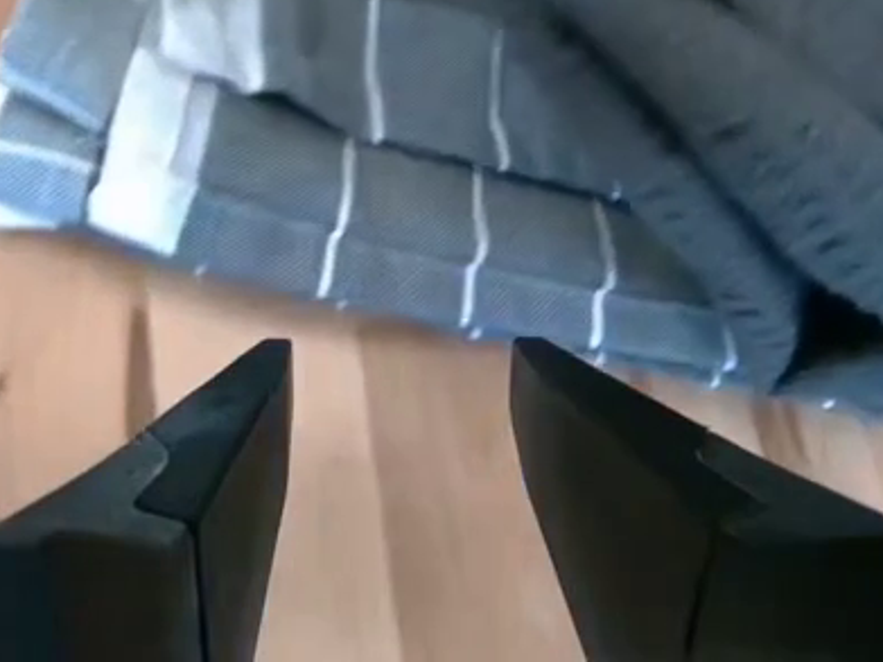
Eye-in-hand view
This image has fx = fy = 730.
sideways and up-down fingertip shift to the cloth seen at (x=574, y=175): Right 4.1 centimeters, up 1.6 centimeters
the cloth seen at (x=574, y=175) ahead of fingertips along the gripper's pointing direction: 6.3 centimeters
